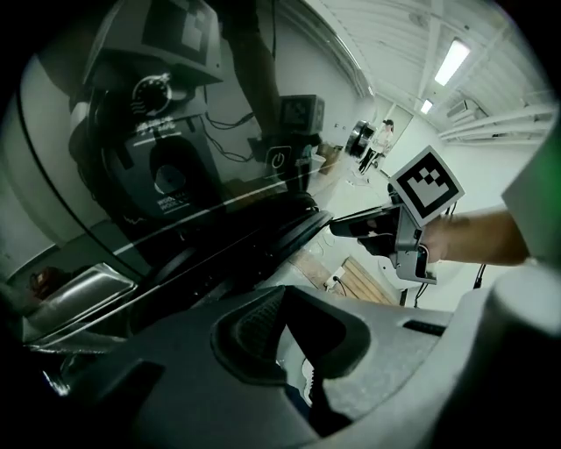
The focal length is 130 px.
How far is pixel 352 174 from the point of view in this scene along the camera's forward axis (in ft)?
9.64

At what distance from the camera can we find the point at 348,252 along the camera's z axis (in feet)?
4.69

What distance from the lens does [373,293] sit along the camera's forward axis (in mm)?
1077

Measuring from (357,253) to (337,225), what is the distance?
1.56m

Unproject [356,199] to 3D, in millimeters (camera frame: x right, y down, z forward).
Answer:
(1392, -420, 2280)

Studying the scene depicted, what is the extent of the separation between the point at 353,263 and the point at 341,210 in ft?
2.90

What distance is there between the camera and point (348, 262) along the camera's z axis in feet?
4.14

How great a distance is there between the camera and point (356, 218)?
0.17m

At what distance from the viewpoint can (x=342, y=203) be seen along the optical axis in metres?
2.02

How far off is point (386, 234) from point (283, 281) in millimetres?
752

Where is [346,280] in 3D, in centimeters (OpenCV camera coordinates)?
(57.9, 52.6, 106.4)

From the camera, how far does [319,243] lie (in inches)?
55.58

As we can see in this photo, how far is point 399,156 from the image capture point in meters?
3.42

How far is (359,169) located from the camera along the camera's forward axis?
3137 mm

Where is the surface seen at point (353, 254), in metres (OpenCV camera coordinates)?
(0.841, 0.389, 1.423)
